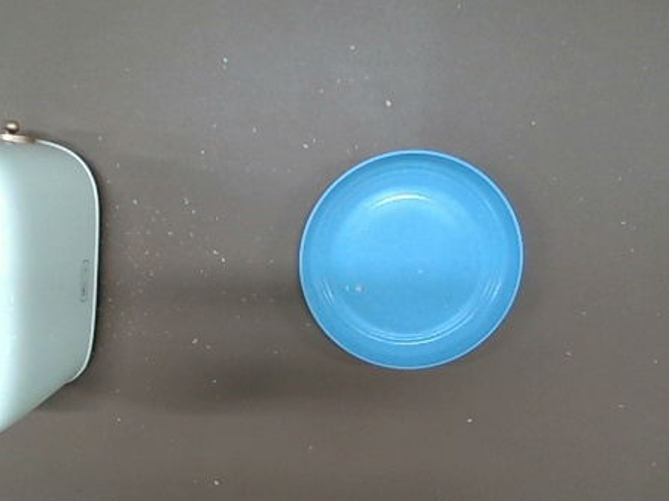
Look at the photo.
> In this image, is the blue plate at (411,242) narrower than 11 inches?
yes
